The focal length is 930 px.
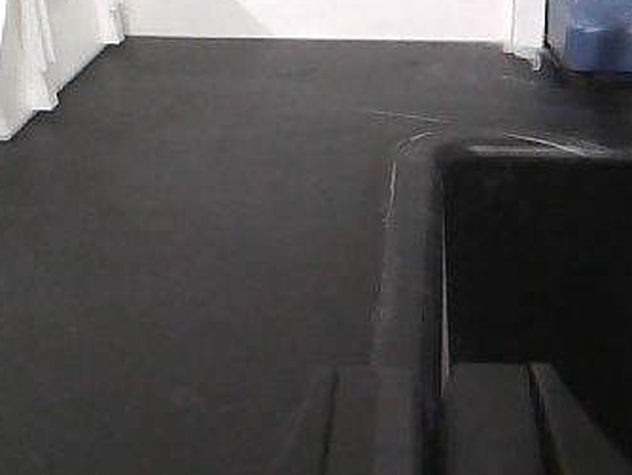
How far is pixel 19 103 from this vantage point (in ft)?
2.018

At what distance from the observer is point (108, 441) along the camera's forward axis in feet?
1.208

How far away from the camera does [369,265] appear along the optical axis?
463 mm

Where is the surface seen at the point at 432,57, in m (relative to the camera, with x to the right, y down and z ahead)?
(0.090, -0.140, 0.717)

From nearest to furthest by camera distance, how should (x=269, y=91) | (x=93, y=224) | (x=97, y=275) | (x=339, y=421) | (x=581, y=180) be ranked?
(x=339, y=421) < (x=97, y=275) < (x=93, y=224) < (x=581, y=180) < (x=269, y=91)

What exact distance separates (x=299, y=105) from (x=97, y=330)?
0.878 ft

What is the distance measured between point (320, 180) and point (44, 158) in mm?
170

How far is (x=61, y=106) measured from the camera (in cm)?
66.0

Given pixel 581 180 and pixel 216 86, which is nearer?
pixel 581 180

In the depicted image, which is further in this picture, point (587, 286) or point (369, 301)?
point (587, 286)

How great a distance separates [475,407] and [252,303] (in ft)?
1.109

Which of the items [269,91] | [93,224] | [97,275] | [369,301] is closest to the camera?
[369,301]

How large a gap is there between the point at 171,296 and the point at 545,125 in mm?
281

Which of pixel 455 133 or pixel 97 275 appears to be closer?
pixel 97 275

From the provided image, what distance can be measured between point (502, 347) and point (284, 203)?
0.191 m

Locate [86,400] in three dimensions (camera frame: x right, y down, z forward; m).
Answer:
(-0.090, 0.064, 0.390)

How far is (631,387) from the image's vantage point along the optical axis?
62.3 cm

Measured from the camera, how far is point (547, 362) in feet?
2.042

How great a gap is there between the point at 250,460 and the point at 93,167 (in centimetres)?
27.6

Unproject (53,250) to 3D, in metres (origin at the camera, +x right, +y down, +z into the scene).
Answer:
(-0.130, 0.006, 0.493)

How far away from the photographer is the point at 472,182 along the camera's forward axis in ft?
1.837

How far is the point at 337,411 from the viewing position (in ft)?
0.352

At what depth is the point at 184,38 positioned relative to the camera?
0.782 metres
